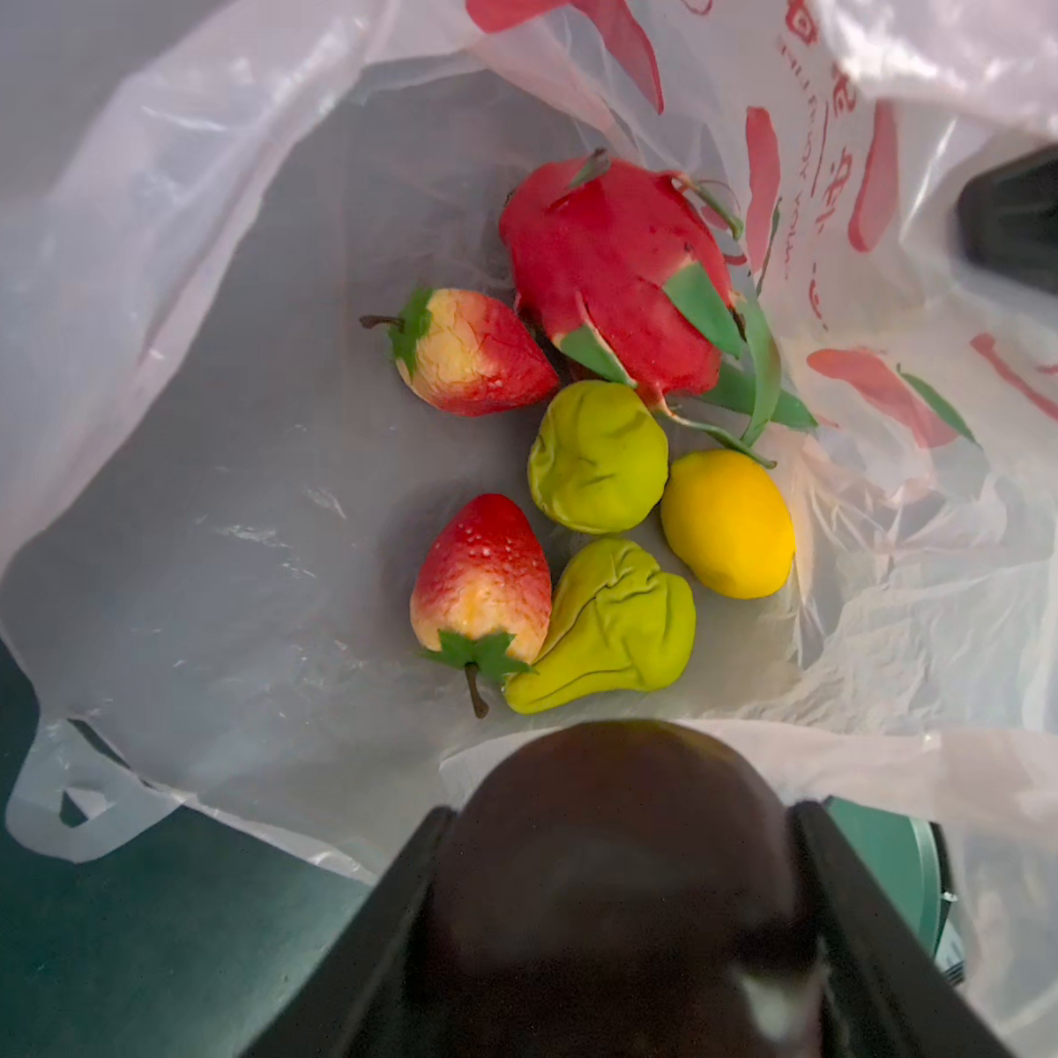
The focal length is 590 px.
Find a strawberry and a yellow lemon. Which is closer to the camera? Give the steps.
Strawberry: at (486, 585), depth ≈ 22.0 cm
Yellow lemon: at (726, 523), depth ≈ 29.4 cm
Compare the depths: 22.0 < 29.4
Closer: strawberry
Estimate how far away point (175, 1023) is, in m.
0.184
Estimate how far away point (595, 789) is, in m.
0.077
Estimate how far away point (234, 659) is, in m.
0.210
